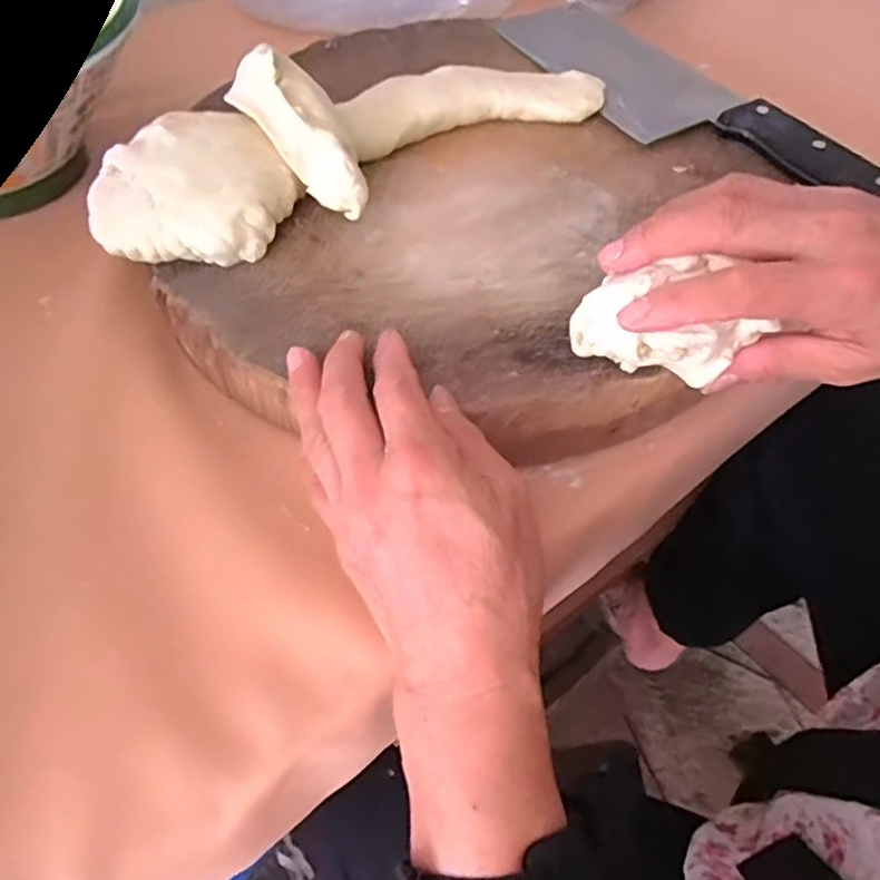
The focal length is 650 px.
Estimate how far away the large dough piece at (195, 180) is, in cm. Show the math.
Endpoints: (87, 193), (304, 193)
Physical size: about 11.1 cm
Size in pixels = 304 - 87 = 217 px
Depth = focal length * physical size / size in pixels = 650 * 11.1 / 217 = 33.2 cm
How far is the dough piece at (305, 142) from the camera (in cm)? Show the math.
Endpoints: (241, 61), (367, 201)
Physical size: about 9.7 cm
Size in pixels = sqrt((367 - 241)^2 + (201 - 61)^2) = 188 px
Depth = focal length * physical size / size in pixels = 650 * 9.7 / 188 = 33.5 cm
